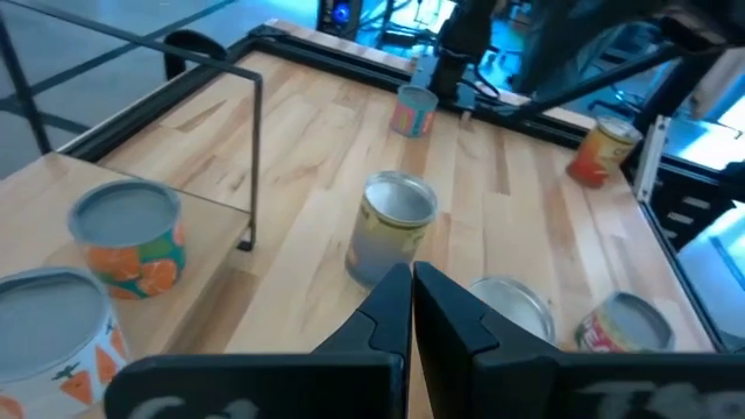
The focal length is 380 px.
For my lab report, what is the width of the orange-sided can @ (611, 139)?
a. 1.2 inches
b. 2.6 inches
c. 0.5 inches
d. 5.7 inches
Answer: b
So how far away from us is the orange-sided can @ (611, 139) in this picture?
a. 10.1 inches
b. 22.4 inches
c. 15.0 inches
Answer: b
